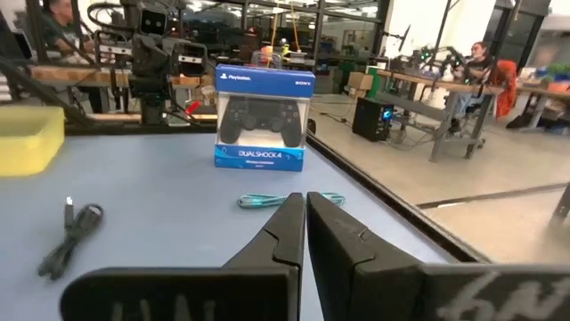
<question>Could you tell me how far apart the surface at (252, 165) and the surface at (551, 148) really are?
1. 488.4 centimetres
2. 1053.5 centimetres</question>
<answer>1.</answer>
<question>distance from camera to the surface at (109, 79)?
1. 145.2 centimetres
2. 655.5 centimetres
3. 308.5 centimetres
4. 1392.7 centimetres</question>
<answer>1.</answer>
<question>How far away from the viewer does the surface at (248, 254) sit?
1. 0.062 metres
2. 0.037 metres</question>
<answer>1.</answer>
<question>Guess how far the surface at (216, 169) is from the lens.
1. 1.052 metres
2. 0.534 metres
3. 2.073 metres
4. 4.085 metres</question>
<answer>2.</answer>
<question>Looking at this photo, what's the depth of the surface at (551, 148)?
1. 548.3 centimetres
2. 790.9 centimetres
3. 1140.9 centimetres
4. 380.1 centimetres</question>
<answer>4.</answer>
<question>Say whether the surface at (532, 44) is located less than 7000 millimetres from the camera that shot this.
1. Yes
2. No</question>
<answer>1.</answer>
